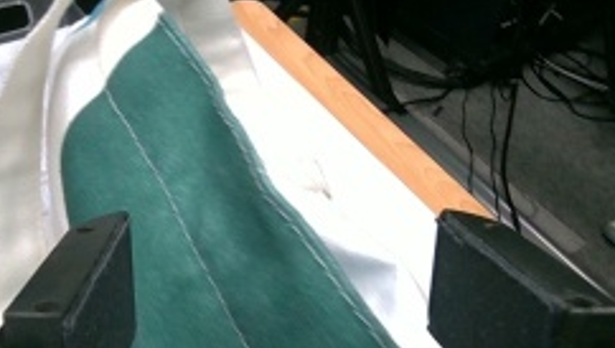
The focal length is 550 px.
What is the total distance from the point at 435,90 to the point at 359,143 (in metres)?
1.261

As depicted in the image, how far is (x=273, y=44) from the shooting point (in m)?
0.660

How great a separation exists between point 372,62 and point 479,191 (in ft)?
1.454

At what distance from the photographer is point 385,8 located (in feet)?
5.765

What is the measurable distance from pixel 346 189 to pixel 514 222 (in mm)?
1017

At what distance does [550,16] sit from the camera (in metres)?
1.820

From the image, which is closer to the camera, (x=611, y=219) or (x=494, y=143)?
(x=611, y=219)

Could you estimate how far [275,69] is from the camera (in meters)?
0.615

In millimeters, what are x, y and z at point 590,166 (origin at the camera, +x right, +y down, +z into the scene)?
(750, -16, 1589)

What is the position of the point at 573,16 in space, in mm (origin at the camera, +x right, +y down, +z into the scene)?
(831, -495, 1903)

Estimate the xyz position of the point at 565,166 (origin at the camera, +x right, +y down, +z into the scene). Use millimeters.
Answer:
(681, -17, 1576)

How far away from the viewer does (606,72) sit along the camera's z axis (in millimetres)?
1907

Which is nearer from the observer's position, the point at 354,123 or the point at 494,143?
the point at 354,123

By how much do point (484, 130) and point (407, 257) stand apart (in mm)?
1266

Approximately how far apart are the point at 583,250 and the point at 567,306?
4.774 feet

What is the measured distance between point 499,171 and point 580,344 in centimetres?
153.7

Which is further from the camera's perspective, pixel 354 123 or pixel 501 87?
pixel 501 87

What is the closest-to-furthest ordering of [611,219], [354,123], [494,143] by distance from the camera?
[354,123], [611,219], [494,143]

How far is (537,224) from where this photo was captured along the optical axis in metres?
1.412

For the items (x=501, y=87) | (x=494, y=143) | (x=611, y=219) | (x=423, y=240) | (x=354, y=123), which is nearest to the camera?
(x=423, y=240)

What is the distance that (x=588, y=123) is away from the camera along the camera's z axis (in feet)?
5.646

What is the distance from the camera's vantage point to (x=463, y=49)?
1.751 meters

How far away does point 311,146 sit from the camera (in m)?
0.538
